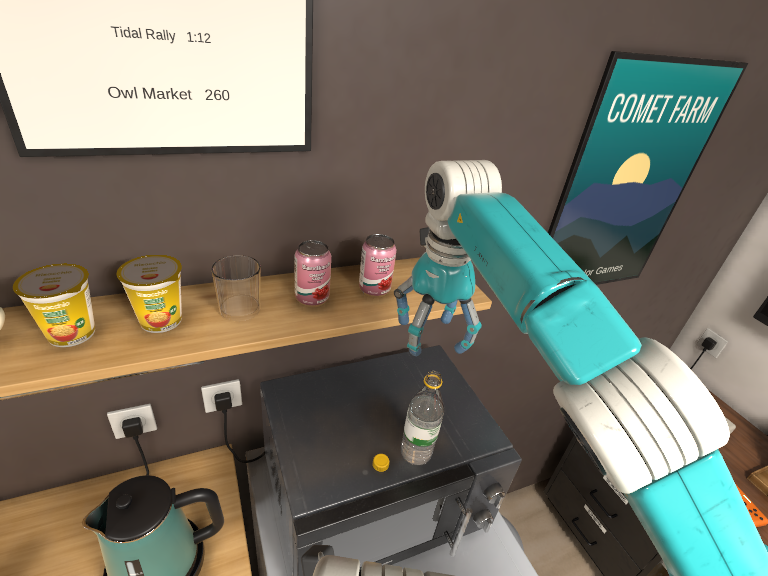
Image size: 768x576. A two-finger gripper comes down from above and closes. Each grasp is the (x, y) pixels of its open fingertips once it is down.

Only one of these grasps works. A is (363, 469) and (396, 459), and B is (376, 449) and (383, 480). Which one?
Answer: B

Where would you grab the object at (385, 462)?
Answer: [[377, 452], [384, 476]]

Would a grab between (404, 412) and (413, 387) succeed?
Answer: No

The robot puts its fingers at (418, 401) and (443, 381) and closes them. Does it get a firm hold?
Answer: Yes

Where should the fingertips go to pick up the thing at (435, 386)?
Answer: [[410, 382], [450, 400]]

